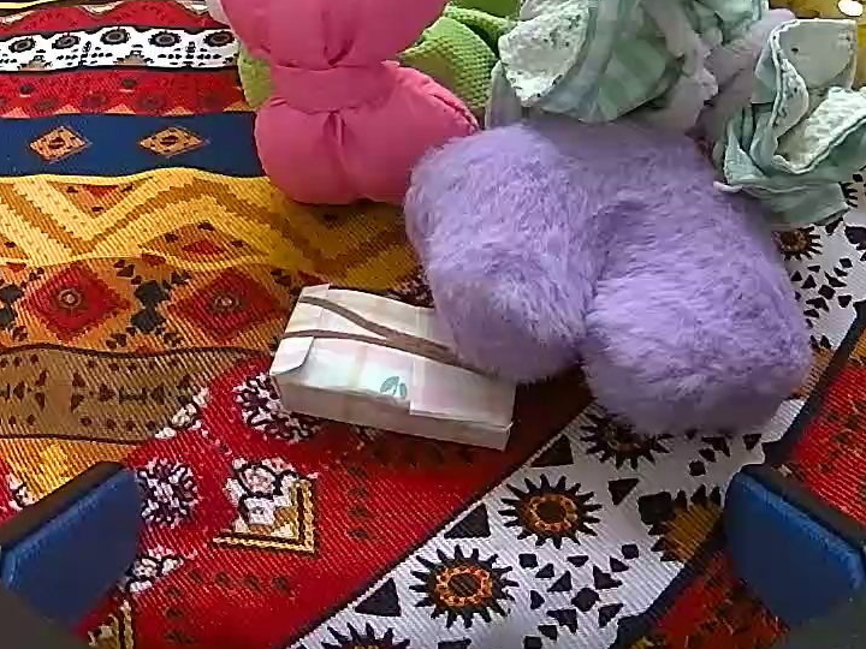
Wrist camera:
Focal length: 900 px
Query: Left or right: which way does the pink stuffed bow travel to reach the fluffy purple heart in this shot?
[1] left [2] right
Result: [2]
Query: The fluffy purple heart stays put; if you carried the small folded paper packet there, would you move it right or left across the image?
[1] right [2] left
Result: [1]
Query: To drag the pink stuffed bow across to the small folded paper packet, does it go up or down in the image?
[1] up [2] down
Result: [2]
Query: To reach the fluffy purple heart, which vertical direction in the picture must the pink stuffed bow travel?
[1] up [2] down
Result: [2]
